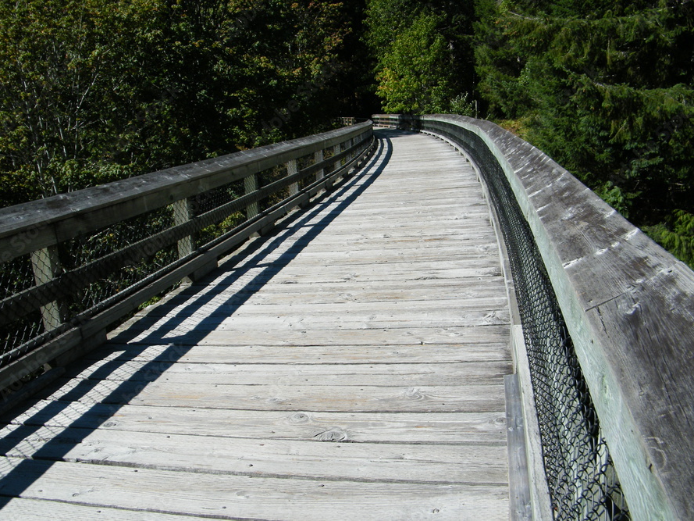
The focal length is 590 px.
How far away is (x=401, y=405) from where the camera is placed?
9.41ft

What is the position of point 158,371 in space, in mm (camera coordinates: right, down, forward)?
(-1104, 651, 3430)

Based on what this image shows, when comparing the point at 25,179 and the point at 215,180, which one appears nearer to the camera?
the point at 215,180

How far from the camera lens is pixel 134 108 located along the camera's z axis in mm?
22762

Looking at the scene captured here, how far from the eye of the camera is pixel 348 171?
12.5 m

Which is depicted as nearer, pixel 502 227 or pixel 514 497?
pixel 514 497

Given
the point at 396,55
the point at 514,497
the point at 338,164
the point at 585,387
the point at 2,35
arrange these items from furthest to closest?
the point at 396,55 > the point at 2,35 > the point at 338,164 > the point at 514,497 > the point at 585,387

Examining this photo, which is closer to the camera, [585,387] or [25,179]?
[585,387]

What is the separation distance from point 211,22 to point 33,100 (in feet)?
35.2

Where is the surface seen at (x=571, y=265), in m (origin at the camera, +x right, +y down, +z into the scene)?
(0.53, 0.01, 1.39)

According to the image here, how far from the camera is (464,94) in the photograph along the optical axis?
134 ft

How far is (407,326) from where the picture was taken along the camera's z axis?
3.86 metres

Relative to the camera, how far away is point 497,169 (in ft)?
22.1

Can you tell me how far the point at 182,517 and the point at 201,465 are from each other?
1.08ft

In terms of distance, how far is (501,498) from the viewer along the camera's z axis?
2.14 meters

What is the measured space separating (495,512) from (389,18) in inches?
2054

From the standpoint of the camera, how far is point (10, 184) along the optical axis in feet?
64.7

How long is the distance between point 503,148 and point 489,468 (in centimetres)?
349

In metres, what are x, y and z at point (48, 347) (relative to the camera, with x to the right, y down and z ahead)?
(-1.68, 0.49, 3.27)

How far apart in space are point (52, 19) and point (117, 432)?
2061 cm

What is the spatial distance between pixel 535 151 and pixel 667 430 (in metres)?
3.20

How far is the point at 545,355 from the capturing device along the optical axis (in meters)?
2.24

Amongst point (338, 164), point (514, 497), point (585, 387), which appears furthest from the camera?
point (338, 164)
